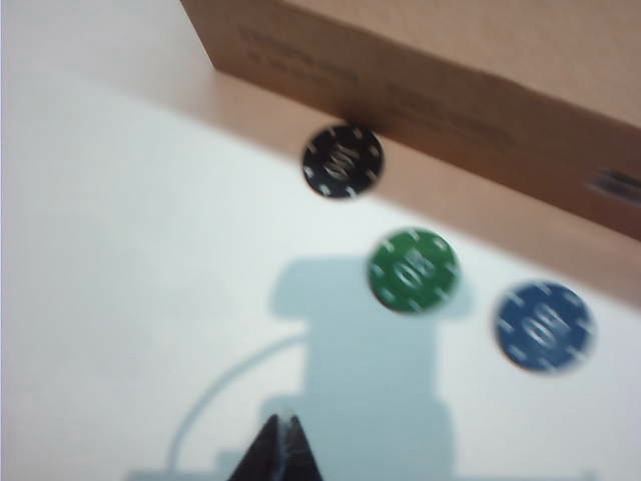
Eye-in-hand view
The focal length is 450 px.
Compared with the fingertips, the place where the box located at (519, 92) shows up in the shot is higher.
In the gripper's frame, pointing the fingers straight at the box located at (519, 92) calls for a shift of 68 mm right and 46 mm up.
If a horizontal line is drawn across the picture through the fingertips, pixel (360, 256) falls above it.
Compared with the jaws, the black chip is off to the right.
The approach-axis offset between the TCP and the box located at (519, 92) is 86 mm.
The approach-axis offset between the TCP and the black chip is 139 mm.
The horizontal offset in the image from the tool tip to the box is 68 mm right.
